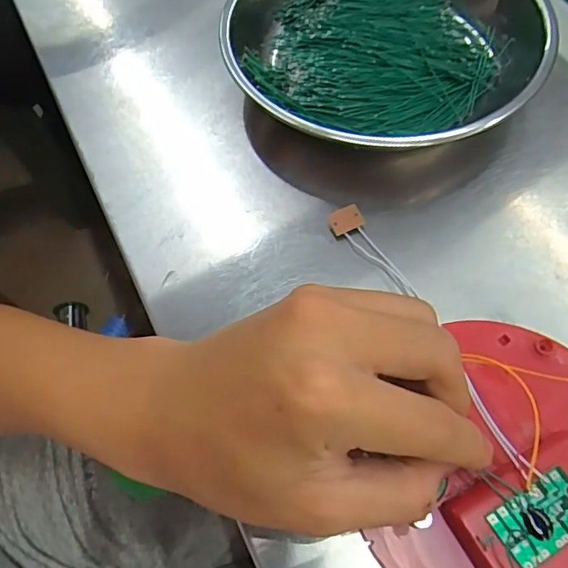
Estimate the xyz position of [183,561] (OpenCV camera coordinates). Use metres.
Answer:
(-0.066, 0.182, 0.345)

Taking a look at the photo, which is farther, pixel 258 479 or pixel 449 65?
pixel 449 65

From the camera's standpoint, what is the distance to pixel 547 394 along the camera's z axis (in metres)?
0.234

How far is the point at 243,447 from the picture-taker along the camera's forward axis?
0.167 meters

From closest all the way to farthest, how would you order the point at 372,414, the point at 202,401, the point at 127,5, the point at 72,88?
the point at 372,414
the point at 202,401
the point at 127,5
the point at 72,88

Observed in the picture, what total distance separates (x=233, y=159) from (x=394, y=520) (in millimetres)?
545

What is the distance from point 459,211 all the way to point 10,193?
89.8cm

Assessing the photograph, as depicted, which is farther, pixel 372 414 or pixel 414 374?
pixel 414 374

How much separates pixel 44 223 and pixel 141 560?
3.233ft

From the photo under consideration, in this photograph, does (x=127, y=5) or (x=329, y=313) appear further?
(x=127, y=5)

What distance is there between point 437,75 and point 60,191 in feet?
3.017

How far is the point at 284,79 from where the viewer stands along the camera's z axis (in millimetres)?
307

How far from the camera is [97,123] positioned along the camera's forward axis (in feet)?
2.106

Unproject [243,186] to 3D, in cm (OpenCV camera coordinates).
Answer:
(-5.6, -13.4, 69.9)

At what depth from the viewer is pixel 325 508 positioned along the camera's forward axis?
0.175m

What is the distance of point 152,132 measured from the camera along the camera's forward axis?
2.101 feet

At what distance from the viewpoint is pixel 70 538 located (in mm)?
315

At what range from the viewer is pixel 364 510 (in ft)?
0.593

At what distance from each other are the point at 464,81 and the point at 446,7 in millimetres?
67

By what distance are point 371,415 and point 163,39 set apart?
46.4 centimetres

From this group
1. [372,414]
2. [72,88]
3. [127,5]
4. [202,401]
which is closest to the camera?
[372,414]

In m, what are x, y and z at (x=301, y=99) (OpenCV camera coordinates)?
(0.010, -0.106, 0.293)

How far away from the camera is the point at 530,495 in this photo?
20.1cm
